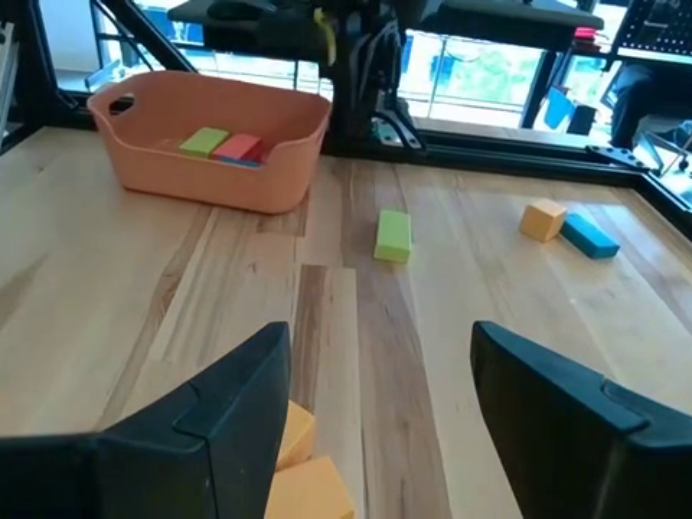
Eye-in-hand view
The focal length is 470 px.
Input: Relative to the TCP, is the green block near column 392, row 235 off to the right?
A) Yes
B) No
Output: A) Yes
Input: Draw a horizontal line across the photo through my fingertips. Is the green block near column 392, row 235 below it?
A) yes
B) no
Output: B) no
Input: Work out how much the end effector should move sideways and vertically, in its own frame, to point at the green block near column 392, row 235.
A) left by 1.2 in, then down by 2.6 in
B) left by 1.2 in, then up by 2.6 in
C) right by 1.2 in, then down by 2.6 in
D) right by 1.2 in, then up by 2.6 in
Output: C) right by 1.2 in, then down by 2.6 in
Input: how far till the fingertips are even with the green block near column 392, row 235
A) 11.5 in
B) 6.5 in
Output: A) 11.5 in
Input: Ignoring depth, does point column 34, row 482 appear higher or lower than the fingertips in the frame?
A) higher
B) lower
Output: B) lower
